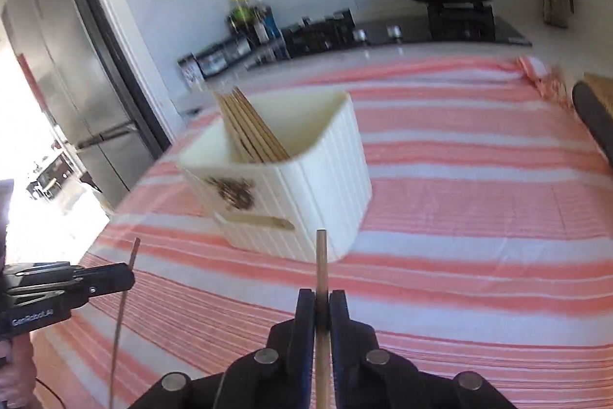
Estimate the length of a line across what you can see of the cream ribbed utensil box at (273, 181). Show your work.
True size ≈ 17.5 cm
Opposite edges: (199, 199), (364, 161)
Apparent size = √((364 - 199)² + (199 - 161)²) = 169 px
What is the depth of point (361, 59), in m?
0.572
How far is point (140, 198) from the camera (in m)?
0.523
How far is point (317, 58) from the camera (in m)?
0.647
